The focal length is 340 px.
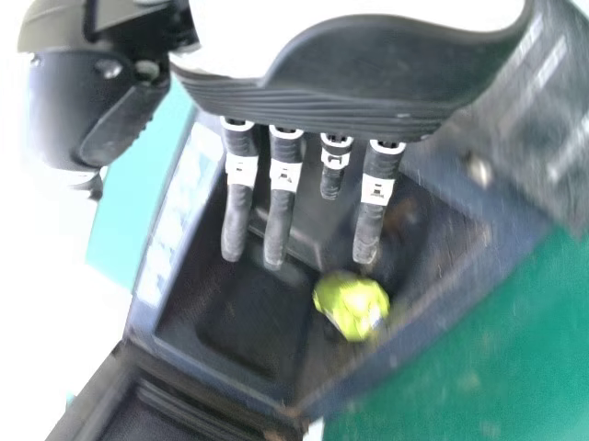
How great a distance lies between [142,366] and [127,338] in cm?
3.5

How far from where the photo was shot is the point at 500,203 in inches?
7.42

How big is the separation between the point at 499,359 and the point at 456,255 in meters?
0.077

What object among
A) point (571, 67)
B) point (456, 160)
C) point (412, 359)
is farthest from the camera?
point (412, 359)

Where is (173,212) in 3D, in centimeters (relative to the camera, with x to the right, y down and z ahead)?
(-9.8, 1.0, 23.5)

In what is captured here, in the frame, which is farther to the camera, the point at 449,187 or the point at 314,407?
the point at 314,407

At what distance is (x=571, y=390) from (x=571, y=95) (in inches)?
5.90

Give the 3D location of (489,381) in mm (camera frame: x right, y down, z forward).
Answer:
(114, 115, 171)

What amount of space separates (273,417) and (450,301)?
0.749 feet

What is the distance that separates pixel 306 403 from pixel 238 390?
7.2cm

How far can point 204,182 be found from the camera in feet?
0.725

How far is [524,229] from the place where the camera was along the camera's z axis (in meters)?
0.190

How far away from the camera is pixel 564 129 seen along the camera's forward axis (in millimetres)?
140

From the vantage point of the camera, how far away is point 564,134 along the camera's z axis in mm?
141

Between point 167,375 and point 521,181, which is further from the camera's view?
point 167,375

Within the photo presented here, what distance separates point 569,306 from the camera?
14.5cm

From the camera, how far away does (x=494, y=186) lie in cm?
18.5

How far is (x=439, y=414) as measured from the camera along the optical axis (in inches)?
7.58

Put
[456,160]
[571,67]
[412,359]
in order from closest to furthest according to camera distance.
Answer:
[571,67]
[456,160]
[412,359]

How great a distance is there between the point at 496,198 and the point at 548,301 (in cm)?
7.2

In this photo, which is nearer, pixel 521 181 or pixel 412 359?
pixel 521 181

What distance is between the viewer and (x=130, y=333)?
0.307m

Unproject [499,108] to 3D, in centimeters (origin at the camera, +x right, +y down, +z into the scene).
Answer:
(9.5, -4.5, 14.7)
